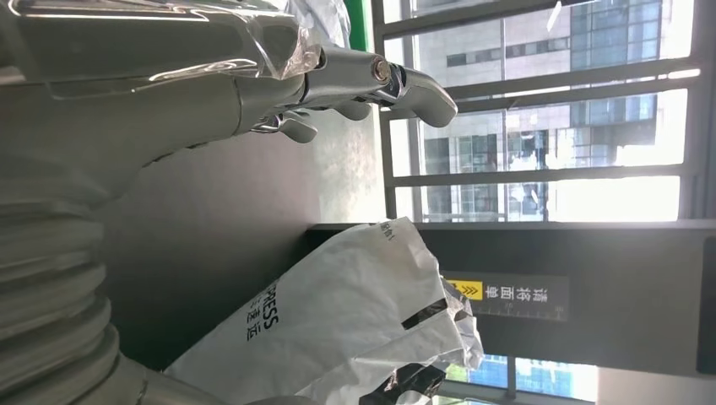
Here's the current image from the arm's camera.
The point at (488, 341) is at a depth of 37.2 centimeters.
